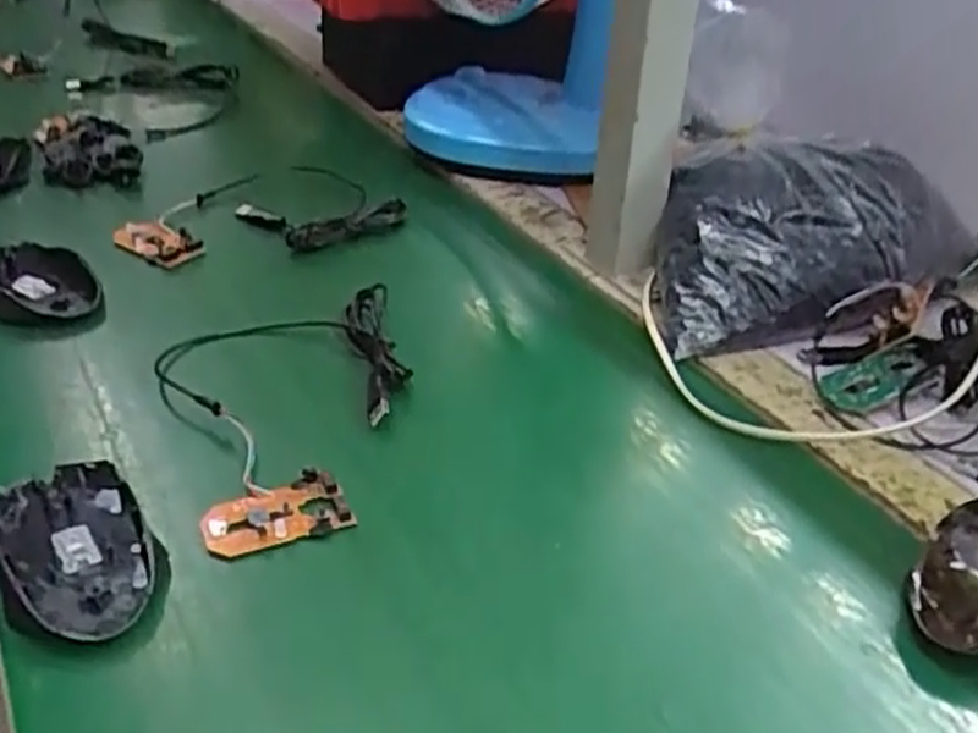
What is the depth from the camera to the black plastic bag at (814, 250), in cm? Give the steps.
Edges: (663, 333), (975, 242)
Real span across the line of sight ≈ 22.1 cm
Span in pixels = √((975 - 663)² + (333 - 242)²) = 325 px
Focal length ≈ 950 px
Depth = focal length × real span / span in pixels = 950 × 22.1 / 325 = 64.6 cm
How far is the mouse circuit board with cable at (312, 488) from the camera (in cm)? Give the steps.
Edges: (153, 367), (388, 298)
Real span across the line of sight ≈ 13.6 cm
Span in pixels = √((388 - 153)² + (367 - 298)²) = 245 px
Depth = focal length × real span / span in pixels = 950 × 13.6 / 245 = 52.7 cm
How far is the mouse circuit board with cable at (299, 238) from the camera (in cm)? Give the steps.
Edges: (112, 236), (405, 203)
Real span across the line of sight ≈ 22.9 cm
Span in pixels = √((405 - 112)² + (236 - 203)²) = 295 px
Depth = focal length × real span / span in pixels = 950 × 22.9 / 295 = 73.7 cm
